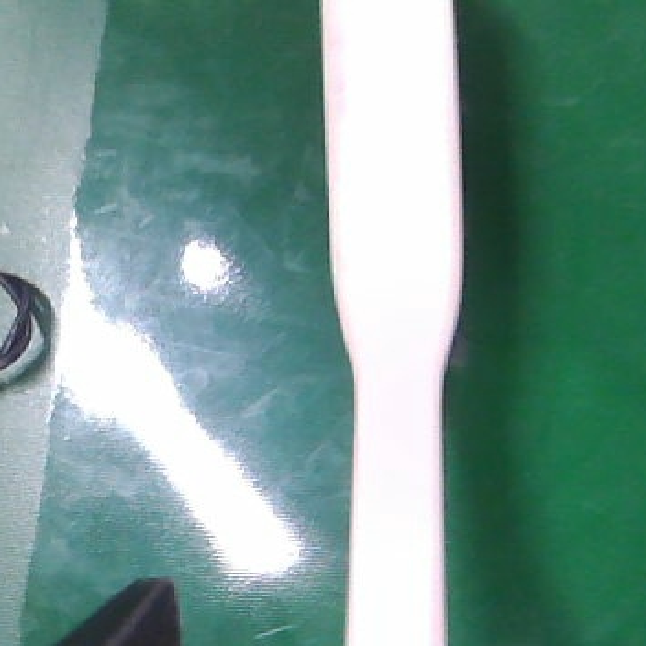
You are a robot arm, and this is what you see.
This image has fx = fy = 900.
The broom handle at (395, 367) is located 13.0 cm from the end effector's fingertips.
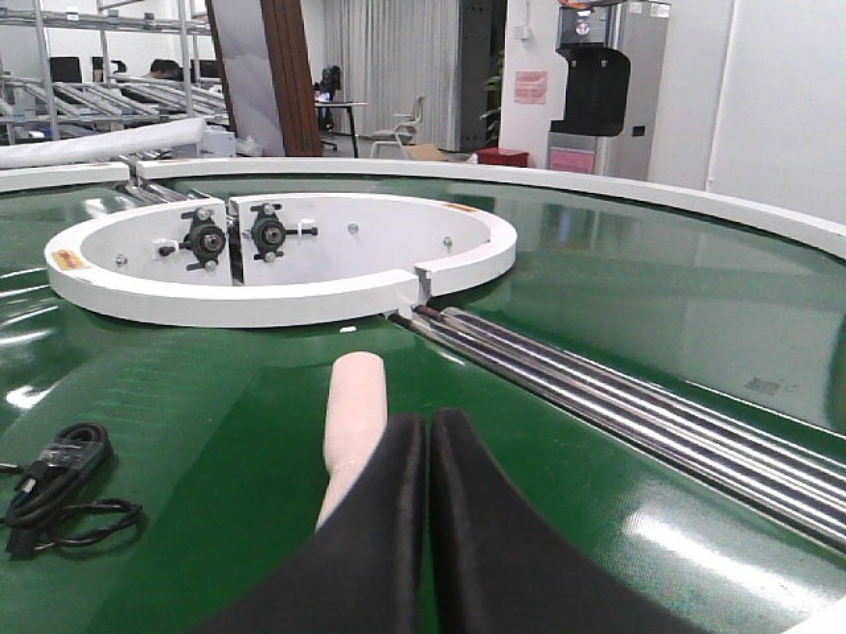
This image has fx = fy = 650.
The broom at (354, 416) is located 27.9 cm from the end effector's fingertips.
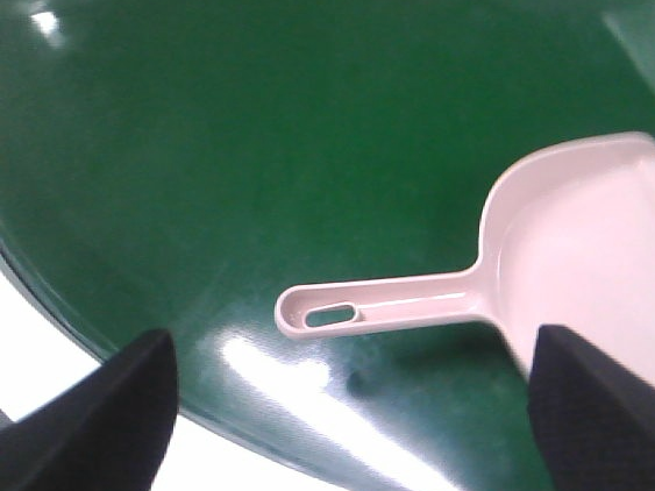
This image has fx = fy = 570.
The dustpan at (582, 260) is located 32.9 cm from the end effector's fingertips.
